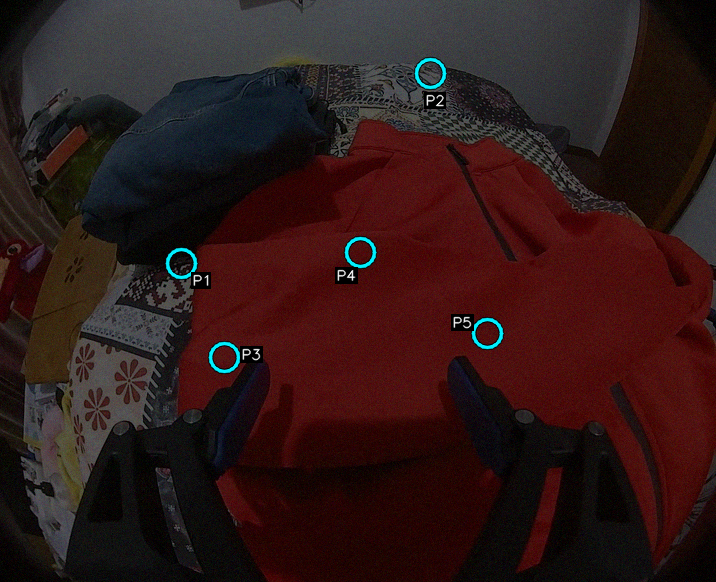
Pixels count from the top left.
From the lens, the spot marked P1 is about 244 millimeters away.
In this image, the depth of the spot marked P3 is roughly 156 millimeters.
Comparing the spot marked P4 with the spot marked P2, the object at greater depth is the spot marked P2.
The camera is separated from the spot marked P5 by 159 millimeters.
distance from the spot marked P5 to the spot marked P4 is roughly 104 millimeters
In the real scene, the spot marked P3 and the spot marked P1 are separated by 151 millimeters, point to point.
